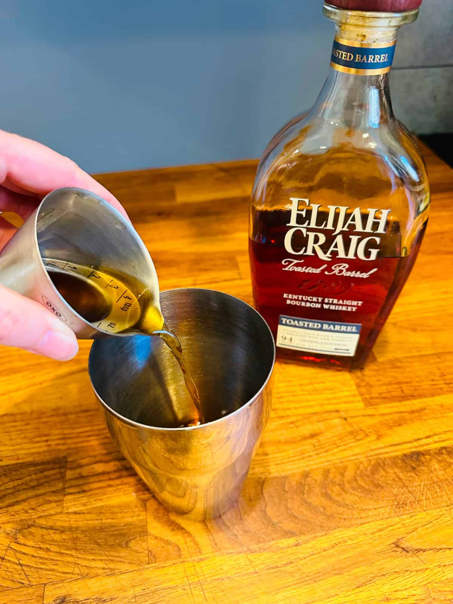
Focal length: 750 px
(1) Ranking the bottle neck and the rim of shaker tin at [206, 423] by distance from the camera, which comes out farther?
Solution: The bottle neck is deeper.
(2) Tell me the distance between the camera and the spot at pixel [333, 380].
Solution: Approximately 49.5 cm.
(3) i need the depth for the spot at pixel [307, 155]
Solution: That's 43.2 cm.
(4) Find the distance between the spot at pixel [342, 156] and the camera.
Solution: The camera is 42.8 cm from the spot at pixel [342, 156].
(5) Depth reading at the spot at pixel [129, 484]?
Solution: Depth: 43.6 cm.
